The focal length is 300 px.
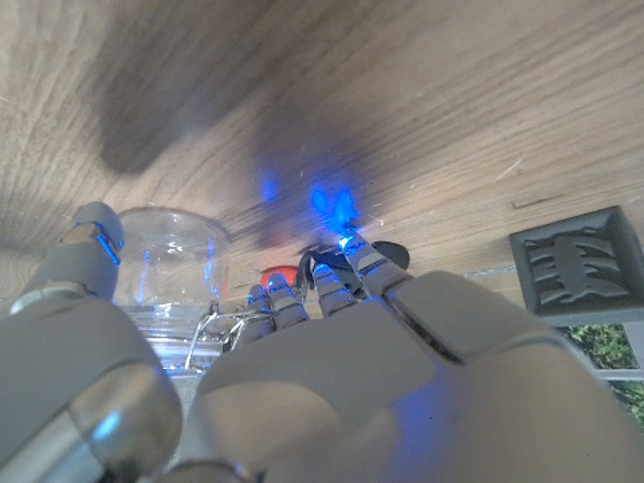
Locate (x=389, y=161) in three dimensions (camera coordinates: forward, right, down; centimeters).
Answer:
(14.1, 3.0, -3.3)

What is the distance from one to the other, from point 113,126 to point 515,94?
0.483ft

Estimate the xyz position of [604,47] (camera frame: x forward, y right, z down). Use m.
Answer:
(0.097, 0.079, -0.051)

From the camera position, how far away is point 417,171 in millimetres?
149

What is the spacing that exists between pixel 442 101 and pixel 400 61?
0.96 inches

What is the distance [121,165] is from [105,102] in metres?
0.039

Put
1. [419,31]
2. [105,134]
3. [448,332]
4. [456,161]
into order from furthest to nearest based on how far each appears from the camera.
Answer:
1. [456,161]
2. [105,134]
3. [419,31]
4. [448,332]

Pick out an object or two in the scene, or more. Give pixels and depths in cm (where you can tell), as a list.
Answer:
- jar (171,274)
- block (589,263): 19.0 cm

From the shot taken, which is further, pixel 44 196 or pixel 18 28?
pixel 44 196

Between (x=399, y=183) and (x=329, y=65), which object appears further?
(x=399, y=183)

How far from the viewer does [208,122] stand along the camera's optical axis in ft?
0.369

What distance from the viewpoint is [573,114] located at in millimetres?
121

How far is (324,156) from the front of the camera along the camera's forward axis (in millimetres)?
135

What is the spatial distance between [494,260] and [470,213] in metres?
0.104

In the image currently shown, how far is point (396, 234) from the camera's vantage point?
0.217 metres

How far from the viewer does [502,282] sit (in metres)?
0.347

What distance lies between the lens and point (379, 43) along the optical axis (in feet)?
0.295

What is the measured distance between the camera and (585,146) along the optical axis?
139 mm
